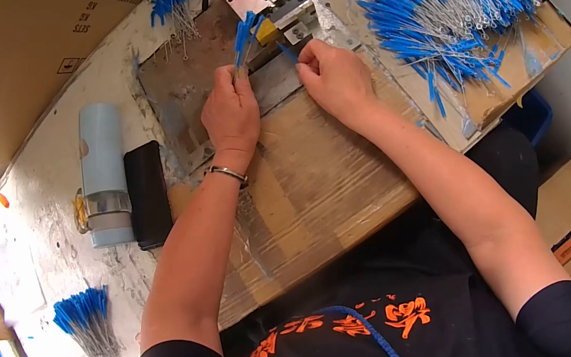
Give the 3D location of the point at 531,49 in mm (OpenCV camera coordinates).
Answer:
(382, -200, 363)

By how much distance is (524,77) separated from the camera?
1.183 ft

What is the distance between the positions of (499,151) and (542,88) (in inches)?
24.54

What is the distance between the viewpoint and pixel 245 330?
0.455 m

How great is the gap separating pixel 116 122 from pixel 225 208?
0.288m

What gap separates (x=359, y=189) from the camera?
0.412 m

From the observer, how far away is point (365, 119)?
350mm

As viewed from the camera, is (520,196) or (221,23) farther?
(221,23)

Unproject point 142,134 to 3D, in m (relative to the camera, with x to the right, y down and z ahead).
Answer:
(-0.244, -0.071, 0.502)

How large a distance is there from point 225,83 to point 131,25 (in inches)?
12.97

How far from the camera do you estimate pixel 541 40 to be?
36.0 cm

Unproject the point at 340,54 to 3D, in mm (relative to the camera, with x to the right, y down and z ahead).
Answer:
(64, -147, 356)

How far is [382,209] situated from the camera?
39.9cm

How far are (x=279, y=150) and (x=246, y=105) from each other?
7.9cm

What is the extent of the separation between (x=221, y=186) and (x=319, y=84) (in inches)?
6.57

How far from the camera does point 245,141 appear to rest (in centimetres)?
39.8

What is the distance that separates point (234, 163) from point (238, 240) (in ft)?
0.382

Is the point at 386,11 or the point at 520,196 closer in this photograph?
the point at 520,196

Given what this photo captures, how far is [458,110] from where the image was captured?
1.257ft

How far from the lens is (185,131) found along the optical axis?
469 mm
